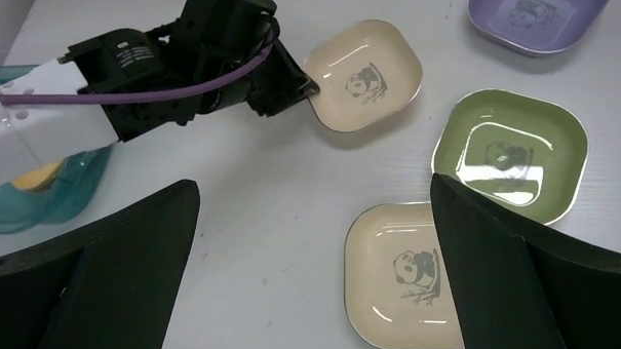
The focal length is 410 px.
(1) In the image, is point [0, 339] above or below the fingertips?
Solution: below
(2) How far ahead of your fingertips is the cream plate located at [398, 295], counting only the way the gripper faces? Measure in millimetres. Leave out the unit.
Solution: 63
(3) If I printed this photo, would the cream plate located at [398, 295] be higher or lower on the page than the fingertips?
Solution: lower
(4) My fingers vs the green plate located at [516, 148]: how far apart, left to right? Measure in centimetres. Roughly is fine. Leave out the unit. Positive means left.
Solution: -22
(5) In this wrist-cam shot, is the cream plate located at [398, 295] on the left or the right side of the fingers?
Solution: right
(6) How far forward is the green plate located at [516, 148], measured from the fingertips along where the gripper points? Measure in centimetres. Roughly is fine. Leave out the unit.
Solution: 20
